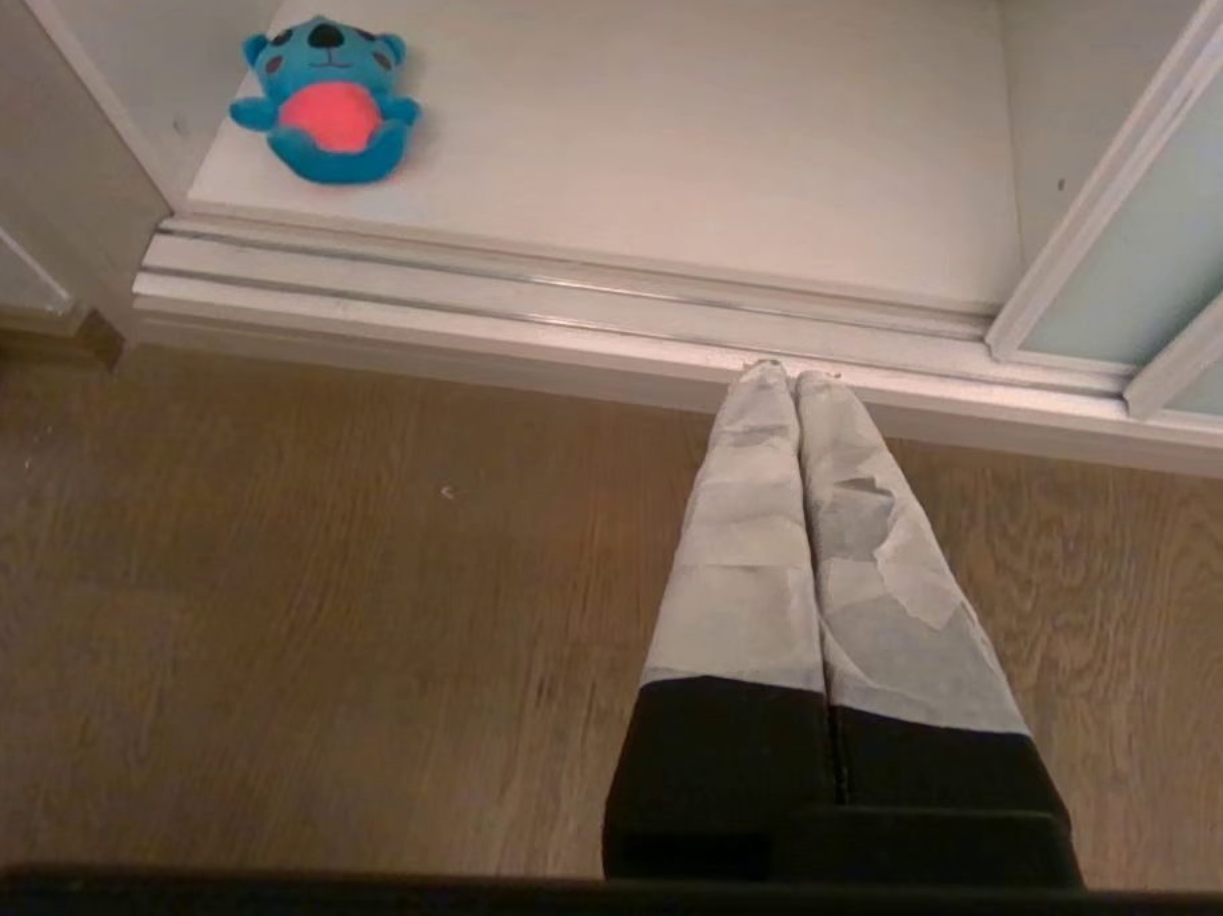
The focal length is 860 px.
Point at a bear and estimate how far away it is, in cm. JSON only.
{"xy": [335, 118], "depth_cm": 70.1}
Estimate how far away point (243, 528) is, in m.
0.69
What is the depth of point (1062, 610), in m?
0.72
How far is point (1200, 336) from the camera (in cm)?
62.9
